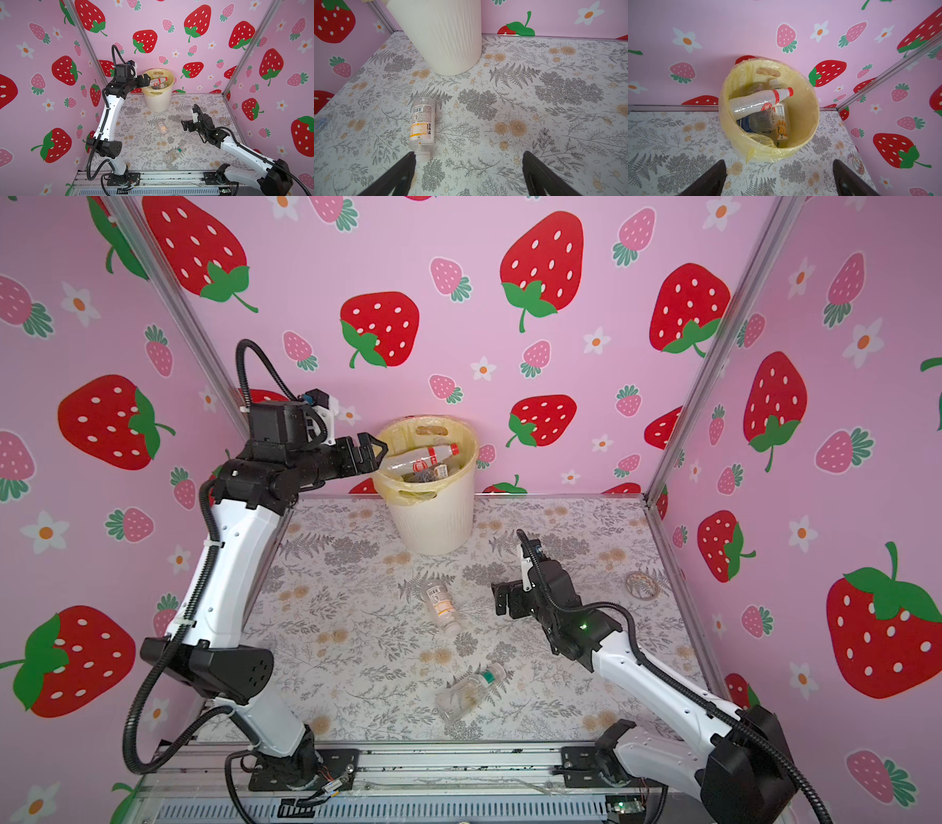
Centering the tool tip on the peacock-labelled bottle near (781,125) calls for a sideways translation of 8 millimetres to the right.
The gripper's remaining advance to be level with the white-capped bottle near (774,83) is 321 millimetres.
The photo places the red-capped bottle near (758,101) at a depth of 301 millimetres.
